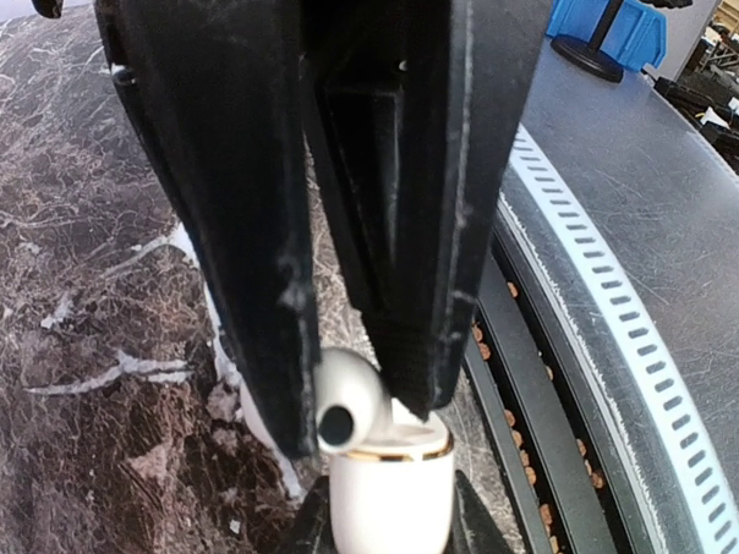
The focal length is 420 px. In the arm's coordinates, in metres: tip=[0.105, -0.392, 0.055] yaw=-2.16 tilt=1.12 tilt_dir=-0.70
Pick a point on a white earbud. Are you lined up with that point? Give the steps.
White earbud: pixel (348, 401)
Spot straight below the gripper: (391, 491)
Offset right in the picture ≈ -0.016 m
Offset up in the picture ≈ 0.004 m
Picture right, in the arm's axes = (cos(yaw), sin(yaw)) = (cos(-2.16), sin(-2.16)) = (-0.556, -0.831)
Picture up, in the arm's axes = (-sin(yaw), cos(yaw)) = (0.831, -0.556)
Move = offset right × picture right + offset up × picture up = -0.016 × (-0.556, -0.831) + 0.004 × (0.831, -0.556) = (0.012, 0.011) m
Goal = tip + move = (0.105, -0.392) + (0.012, 0.011) = (0.117, -0.381) m
Distance to move = √(0.012² + 0.011²) = 0.016 m
Lined up (within 0.02 m)? 0.016 < 0.02, so yes
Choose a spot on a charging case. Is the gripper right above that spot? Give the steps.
Charging case: pixel (392, 494)
Spot straight below the gripper: (391, 491)
Offset right in the picture ≈ -0.008 m
Offset up in the picture ≈ -0.008 m
Picture right, in the arm's axes = (cos(yaw), sin(yaw)) = (cos(-2.16), sin(-2.16)) = (-0.556, -0.831)
Picture up, in the arm's axes = (-sin(yaw), cos(yaw)) = (0.831, -0.556)
Move = offset right × picture right + offset up × picture up = -0.008 × (-0.556, -0.831) + (-0.008) × (0.831, -0.556) = (-0.002, 0.011) m
Goal = tip + move = (0.105, -0.392) + (-0.002, 0.011) = (0.103, -0.381) m
Distance to move = √((-0.002)² + 0.011²) = 0.011 m
Lined up (within 0.02 m)? 0.011 < 0.02, so yes
